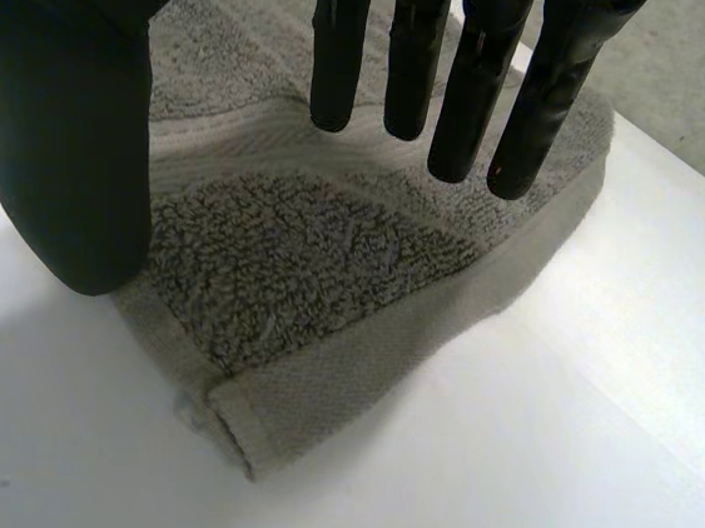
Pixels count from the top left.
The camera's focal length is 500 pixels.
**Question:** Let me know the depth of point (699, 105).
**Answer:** Estimated at 22.3 inches.

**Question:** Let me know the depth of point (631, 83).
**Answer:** Estimated at 23.2 inches.

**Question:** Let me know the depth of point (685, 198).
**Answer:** Estimated at 20.1 inches.

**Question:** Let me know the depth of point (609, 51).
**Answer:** Estimated at 23.2 inches.

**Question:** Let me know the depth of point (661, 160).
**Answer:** Estimated at 21.7 inches.

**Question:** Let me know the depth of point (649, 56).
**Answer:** Estimated at 22.5 inches.

